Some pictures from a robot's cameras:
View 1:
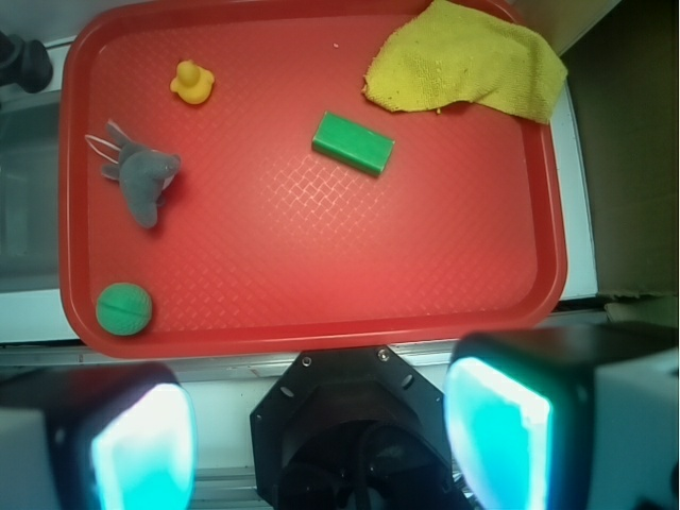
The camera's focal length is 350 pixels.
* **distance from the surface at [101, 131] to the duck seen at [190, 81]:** 9.1 cm
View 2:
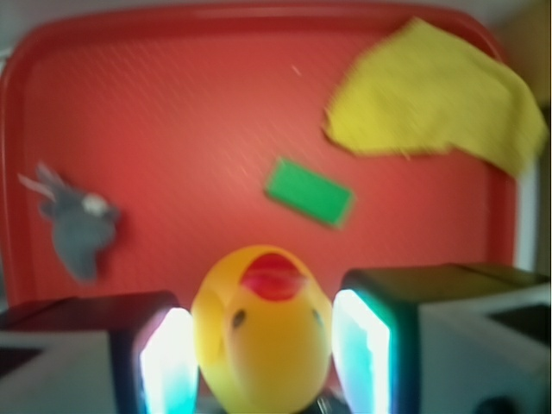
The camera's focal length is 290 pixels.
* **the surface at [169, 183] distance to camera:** 21.4 cm
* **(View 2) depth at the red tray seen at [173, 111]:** 21.1 cm
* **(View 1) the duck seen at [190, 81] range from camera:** 27.1 cm
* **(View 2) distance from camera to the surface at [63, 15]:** 19.6 cm
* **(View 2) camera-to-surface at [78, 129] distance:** 21.1 cm
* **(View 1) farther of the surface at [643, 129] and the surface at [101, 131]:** The surface at [101, 131]
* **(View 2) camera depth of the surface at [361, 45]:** 20.9 cm
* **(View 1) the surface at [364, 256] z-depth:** 28.4 cm
